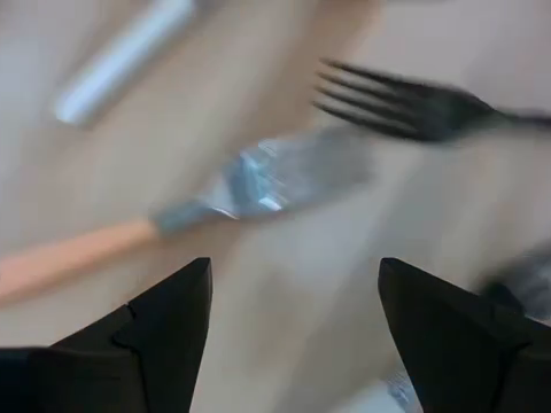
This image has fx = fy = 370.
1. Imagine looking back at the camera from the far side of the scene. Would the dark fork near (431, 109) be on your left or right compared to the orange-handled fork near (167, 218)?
Left.
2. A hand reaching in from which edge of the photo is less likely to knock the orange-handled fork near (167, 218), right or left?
Right.
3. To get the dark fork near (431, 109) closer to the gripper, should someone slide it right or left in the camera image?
Left.
